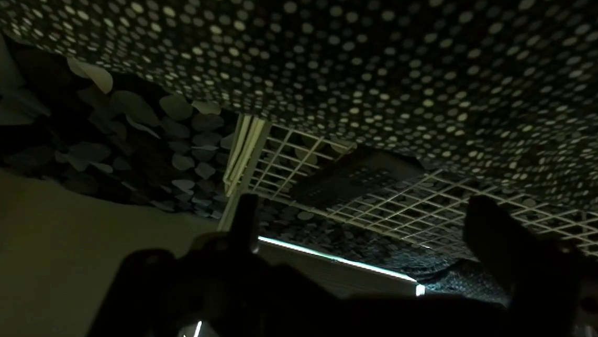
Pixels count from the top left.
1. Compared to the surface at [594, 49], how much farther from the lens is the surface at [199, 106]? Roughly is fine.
47 centimetres.
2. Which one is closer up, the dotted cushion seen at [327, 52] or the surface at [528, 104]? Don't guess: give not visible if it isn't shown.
The dotted cushion seen at [327, 52].
